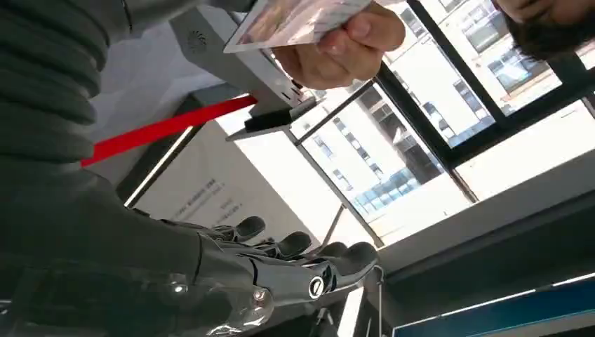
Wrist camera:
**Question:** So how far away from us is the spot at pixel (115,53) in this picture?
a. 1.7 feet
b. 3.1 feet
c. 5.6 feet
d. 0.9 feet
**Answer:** c

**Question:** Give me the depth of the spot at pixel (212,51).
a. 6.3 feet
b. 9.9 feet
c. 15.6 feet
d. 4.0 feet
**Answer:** d

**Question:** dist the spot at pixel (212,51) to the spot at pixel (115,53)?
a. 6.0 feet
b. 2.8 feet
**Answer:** b

